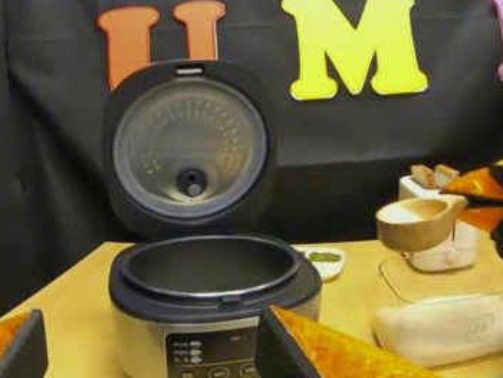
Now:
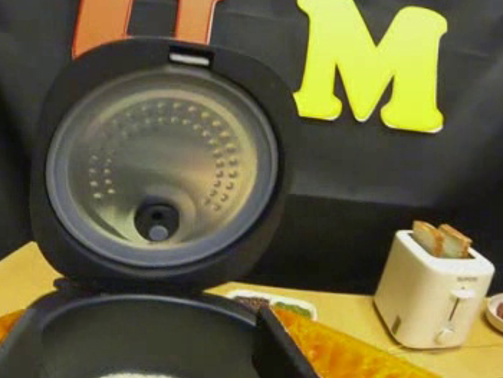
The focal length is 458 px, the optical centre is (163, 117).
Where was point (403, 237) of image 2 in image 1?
[405, 182]
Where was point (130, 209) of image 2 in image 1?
[176, 175]
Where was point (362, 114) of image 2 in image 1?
[356, 87]
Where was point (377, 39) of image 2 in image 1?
[355, 23]
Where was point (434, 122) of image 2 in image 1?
[420, 82]
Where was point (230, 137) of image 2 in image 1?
[228, 120]
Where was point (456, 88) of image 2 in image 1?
[433, 50]
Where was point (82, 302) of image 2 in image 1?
[157, 242]
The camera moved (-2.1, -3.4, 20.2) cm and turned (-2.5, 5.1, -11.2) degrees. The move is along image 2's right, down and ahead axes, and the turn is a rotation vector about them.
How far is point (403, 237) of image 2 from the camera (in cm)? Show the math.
Same point in image 1: (405, 182)
Lens distortion: too large to triangulate
Estimated depth ≈ 68.1 cm
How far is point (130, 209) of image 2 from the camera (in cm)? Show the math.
Same point in image 1: (176, 175)
Lens distortion: too large to triangulate
Estimated depth ≈ 38.4 cm
